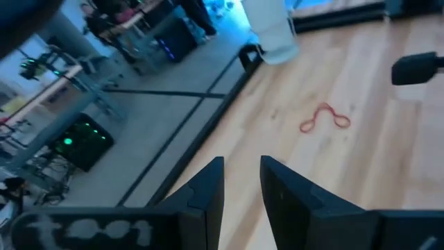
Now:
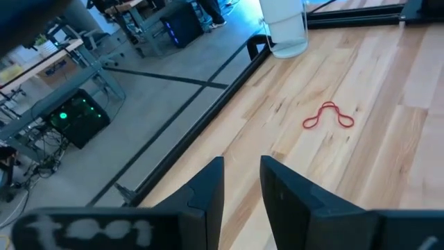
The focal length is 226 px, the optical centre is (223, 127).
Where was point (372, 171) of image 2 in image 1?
[372, 169]
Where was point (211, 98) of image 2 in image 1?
[210, 109]
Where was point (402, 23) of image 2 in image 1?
[387, 18]
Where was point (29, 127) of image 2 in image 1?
[36, 156]
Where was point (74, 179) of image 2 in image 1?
[83, 203]
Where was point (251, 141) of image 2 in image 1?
[251, 150]
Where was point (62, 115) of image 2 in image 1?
[66, 141]
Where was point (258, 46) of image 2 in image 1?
[249, 55]
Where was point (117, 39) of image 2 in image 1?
[115, 61]
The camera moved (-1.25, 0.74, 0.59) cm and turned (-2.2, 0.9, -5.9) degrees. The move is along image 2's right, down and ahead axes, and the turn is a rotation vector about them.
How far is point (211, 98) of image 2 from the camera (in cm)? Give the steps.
Same point in image 1: (210, 109)
Lens distortion: small
With the camera's turn undone = (210, 109) rotated by (2.2, -0.9, 5.9) degrees = (209, 99)
Disparity in x = 209 - 211 = -2 px, too small to triangulate
Depth by eye: about 221.3 cm
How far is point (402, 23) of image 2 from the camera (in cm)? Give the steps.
Same point in image 1: (387, 18)
Lens distortion: small
With the camera's turn undone = (387, 18) rotated by (2.2, -0.9, 5.9) degrees = (395, 26)
Disparity in x = 395 - 402 = -7 px, too small to triangulate
Depth by eye: about 55.0 cm
